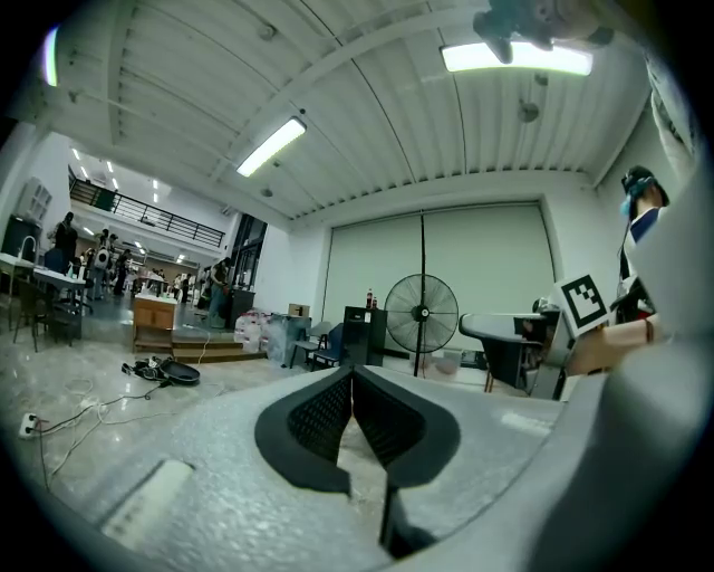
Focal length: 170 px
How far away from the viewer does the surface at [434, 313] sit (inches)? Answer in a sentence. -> Measured from the camera, the surface at [434, 313] is 62.3in away.
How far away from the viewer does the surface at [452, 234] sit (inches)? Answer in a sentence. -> Measured from the camera, the surface at [452, 234] is 83.5in away.
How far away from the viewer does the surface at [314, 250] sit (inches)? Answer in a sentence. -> Measured from the camera, the surface at [314, 250] is 126.6in away.
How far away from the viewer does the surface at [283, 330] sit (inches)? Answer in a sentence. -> Measured from the camera, the surface at [283, 330] is 96.6in away.
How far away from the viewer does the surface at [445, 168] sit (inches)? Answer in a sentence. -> Measured from the camera, the surface at [445, 168] is 71.9in away.
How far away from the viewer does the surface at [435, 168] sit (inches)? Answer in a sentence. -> Measured from the camera, the surface at [435, 168] is 73.3in away.
